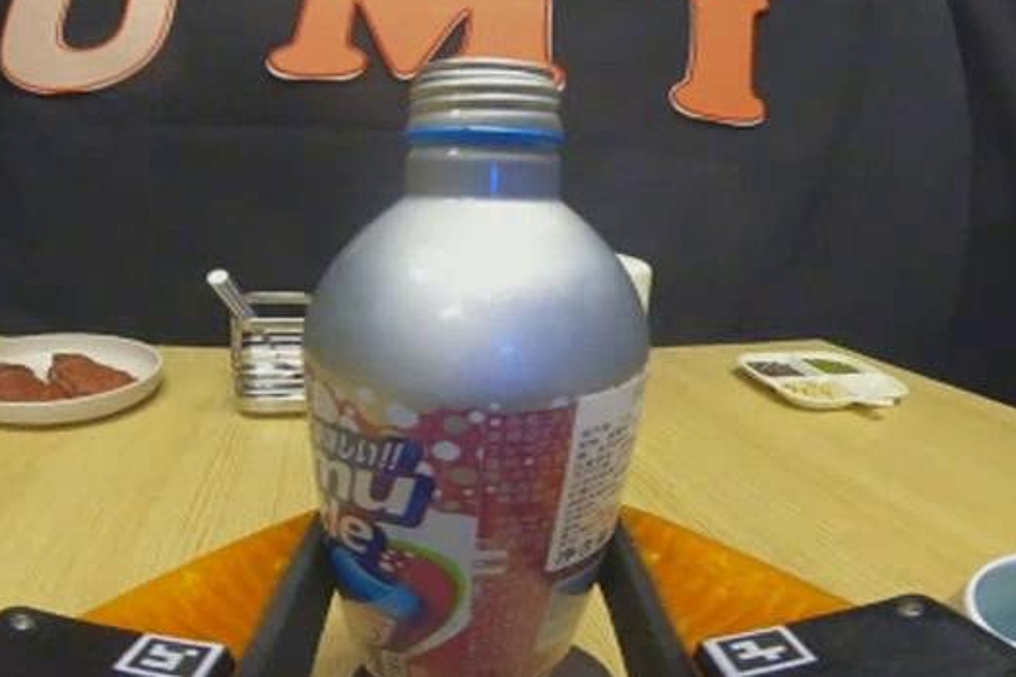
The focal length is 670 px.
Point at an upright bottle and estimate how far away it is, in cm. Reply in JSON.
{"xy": [474, 423], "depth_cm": 9.6}
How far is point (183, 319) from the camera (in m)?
0.695
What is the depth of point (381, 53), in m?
0.637
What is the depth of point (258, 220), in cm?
67.3
